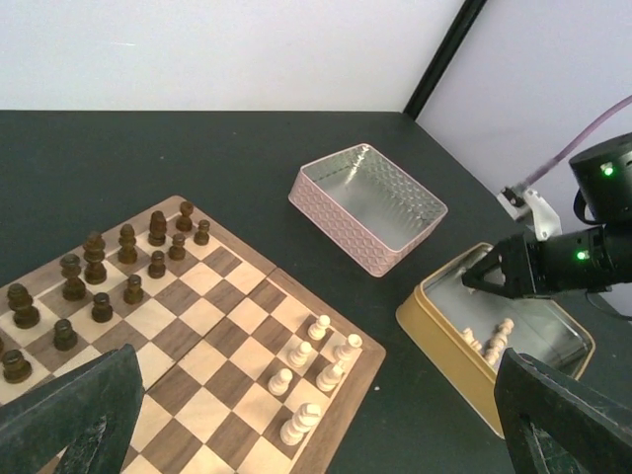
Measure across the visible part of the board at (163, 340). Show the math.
Real span ≈ 29.1 cm
Edge pixels: (34, 269), (341, 439)
Span in the image = √((341 - 34)² + (439 - 269)²) = 351 px
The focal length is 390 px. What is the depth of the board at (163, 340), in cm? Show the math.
Depth = focal length · real span / span in the image = 390 · 29.1 / 351 = 32.3 cm
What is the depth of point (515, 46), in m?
0.736
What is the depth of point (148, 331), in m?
0.318
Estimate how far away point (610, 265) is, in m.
0.336
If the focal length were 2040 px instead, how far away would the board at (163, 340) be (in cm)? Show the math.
Depth = focal length · real span / span in the image = 2040 · 29.1 / 351 = 169.1 cm
